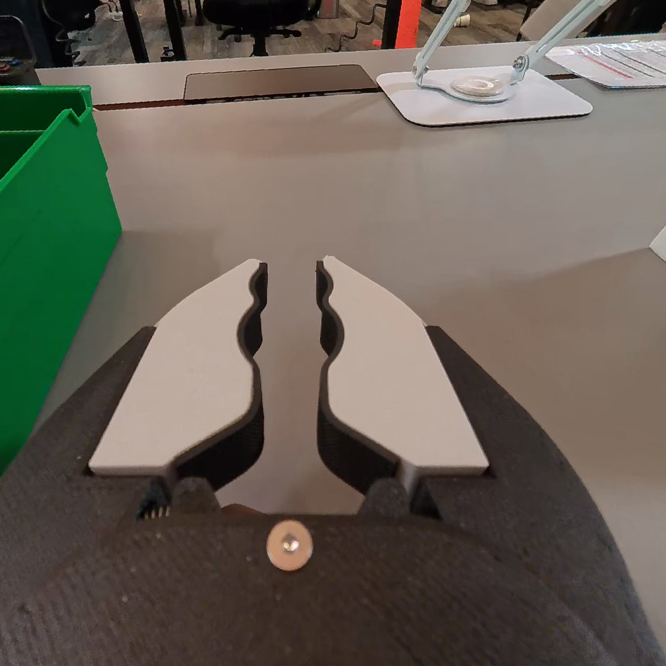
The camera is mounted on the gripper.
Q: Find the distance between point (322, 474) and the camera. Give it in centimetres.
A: I'd estimate 18.4 cm.
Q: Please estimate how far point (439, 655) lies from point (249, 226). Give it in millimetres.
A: Roughly 280 mm in a straight line.
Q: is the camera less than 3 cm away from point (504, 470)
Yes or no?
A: No
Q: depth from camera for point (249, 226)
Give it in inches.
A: Depth: 11.3 in.
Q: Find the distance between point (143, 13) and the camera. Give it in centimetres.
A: Maybe 327.2 cm.
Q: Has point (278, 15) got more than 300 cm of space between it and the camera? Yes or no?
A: No
